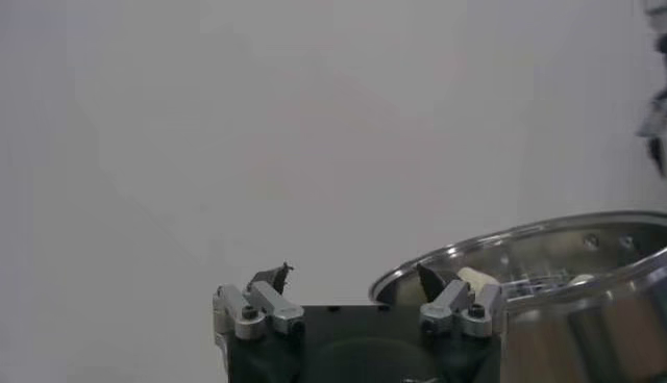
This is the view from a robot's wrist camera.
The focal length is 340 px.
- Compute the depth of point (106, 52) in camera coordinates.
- Approx. 0.597 metres.
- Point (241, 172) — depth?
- Approx. 0.628 metres.
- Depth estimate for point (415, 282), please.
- Approx. 0.456 metres.
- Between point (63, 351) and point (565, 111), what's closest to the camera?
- Point (63, 351).
